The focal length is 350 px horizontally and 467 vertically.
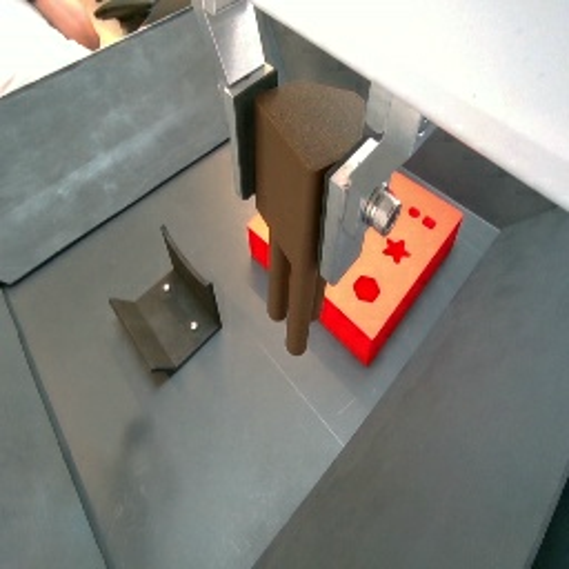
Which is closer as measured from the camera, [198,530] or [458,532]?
[458,532]

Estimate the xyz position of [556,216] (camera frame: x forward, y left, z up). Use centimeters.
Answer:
(47.5, -38.6, 7.0)

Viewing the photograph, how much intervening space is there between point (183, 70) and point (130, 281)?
353mm

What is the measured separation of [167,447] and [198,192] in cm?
36.6

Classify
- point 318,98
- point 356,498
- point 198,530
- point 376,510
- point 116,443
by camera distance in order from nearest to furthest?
point 318,98 → point 376,510 → point 356,498 → point 198,530 → point 116,443

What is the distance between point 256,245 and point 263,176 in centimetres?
39.4

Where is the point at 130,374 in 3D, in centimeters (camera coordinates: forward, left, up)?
(46.8, 20.1, -9.2)

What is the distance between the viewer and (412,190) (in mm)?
545

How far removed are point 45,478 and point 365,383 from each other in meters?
0.378

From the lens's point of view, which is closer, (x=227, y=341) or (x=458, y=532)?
(x=458, y=532)

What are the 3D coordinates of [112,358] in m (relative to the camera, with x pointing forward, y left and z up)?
(0.483, 0.232, -0.078)

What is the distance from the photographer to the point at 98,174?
621 mm

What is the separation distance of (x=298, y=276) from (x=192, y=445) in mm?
329

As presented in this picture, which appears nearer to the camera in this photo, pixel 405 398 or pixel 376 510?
pixel 376 510

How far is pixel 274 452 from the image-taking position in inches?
16.03

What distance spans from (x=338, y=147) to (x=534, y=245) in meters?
0.467

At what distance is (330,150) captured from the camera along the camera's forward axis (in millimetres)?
116

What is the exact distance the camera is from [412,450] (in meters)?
0.326

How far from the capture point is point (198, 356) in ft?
1.561

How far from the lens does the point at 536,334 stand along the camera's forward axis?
334 mm

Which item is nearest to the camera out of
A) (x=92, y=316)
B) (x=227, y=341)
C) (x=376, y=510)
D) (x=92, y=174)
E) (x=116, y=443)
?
(x=376, y=510)

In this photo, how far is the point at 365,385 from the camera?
44.2 centimetres

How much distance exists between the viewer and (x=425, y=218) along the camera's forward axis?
514 millimetres
